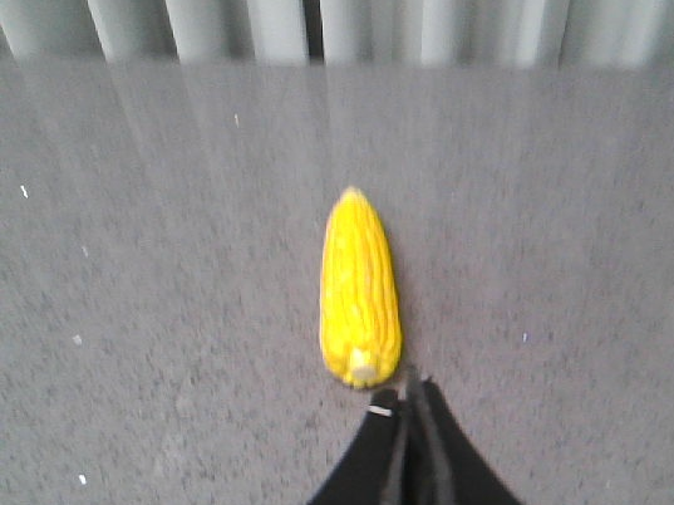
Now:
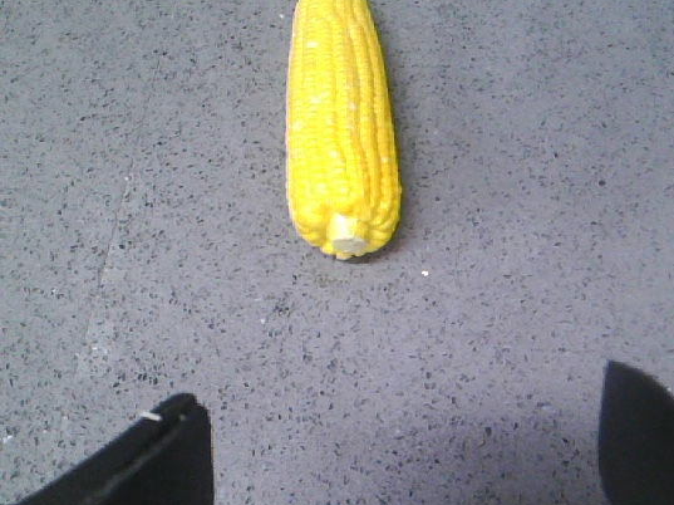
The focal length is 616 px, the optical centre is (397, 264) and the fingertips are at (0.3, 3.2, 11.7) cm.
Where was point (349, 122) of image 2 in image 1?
[365, 291]
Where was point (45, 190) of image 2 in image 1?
[138, 341]
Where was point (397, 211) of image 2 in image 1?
[398, 351]
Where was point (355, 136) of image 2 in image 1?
[370, 300]
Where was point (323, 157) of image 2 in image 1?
[347, 313]
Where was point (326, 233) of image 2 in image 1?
[348, 364]
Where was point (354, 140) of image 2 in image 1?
[369, 302]
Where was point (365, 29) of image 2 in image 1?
[377, 234]
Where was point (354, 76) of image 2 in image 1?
[369, 262]
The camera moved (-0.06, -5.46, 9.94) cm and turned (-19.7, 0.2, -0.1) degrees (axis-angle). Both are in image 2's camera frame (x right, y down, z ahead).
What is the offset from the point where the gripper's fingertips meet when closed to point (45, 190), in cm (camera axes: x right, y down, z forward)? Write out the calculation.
Match in image 1: (138, 341)
Lens distortion: small
Without the rotation = (138, 341) rotated by (19.7, -0.2, 0.1) degrees = (131, 126)
Disparity in x = 131 − 45 = 86 px
Pixels from centre = 131 − 397 = -266 px
Depth = (focal length × move right − pixels from centre × move ahead) ÷ disparity = (616 × (-0.06) − (-266) × 9.94) ÷ 86 = (-36.96 − (-2644.04)) ÷ 86 = 2607.08 ÷ 86 = 30.3 cm
Right of the camera ≈ -17.1 cm
Down from the camera ≈ -3.6 cm
From the fingertips = (right, down, depth) − fingertips = (-17.1, -3.6, 30.3) − (0.3, 3.2, 11.7) = (-17.4, -6.8, 18.6) cm
Is that point where the fingertips would close? no
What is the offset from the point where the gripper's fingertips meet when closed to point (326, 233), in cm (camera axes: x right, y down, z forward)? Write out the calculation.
Match in image 1: (348, 364)
Lens distortion: small
Without the rotation = (348, 364) rotated by (19.7, -0.2, 0.1) degrees = (346, 150)
Disparity in y = 150 − 233 = -83 px
Pixels from centre = 150 − 264 = -114 px
Depth = (focal length × move down − pixels from centre × move ahead) ÷ disparity = (616 × (-5.46) − (-114) × 9.94) ÷ (-83) = (-3363.36 − (-1133.16)) ÷ (-83) = -2230.2 ÷ (-83) = 26.9 cm
Right of the camera = (x − centre x) × depth ÷ focal length = (326 − 397) × 26.9 ÷ 616 = -3.1 cm
Down from the camera = (y − centre y) × depth ÷ focal length = (233 − 264) × 26.9 ÷ 616 = -1.4 cm
From the fingertips = (right, down, depth) − fingertips = (-3.1, -1.4, 26.9) − (0.3, 3.2, 11.7) = (-3.4, -4.6, 15.2) cm
Is that point where the fingertips would close? no
